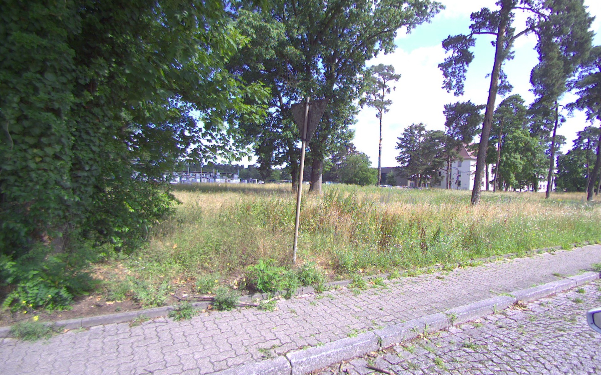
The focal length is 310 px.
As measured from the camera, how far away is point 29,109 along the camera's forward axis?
3364mm

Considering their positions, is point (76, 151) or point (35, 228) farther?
point (76, 151)

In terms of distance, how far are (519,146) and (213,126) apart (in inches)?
3201

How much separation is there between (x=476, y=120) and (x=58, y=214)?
21598mm

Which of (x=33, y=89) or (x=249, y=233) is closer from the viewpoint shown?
(x=33, y=89)

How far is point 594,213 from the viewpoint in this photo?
11387mm

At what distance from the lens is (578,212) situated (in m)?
10.7

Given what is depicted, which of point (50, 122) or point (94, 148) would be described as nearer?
point (50, 122)

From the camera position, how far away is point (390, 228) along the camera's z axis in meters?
6.34

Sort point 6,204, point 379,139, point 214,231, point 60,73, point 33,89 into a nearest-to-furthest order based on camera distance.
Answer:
point 33,89 < point 60,73 < point 6,204 < point 214,231 < point 379,139

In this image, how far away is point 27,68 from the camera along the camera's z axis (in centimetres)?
326

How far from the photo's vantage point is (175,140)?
7.10 metres

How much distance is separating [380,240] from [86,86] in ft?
18.2

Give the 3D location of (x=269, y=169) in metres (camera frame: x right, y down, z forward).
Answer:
(-4.00, -2.35, 36.90)

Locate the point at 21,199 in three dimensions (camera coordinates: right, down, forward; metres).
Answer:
(-3.33, 0.11, 3.65)

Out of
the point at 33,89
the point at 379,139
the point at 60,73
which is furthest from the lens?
the point at 379,139

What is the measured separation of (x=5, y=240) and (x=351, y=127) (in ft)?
94.3

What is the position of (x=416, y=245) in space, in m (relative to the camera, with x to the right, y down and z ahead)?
(2.29, 1.08, 6.19)

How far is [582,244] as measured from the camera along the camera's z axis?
842cm

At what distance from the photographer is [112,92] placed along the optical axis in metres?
4.40

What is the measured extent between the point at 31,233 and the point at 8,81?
171cm

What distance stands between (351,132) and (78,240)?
2616 centimetres

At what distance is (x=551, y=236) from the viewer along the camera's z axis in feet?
27.3
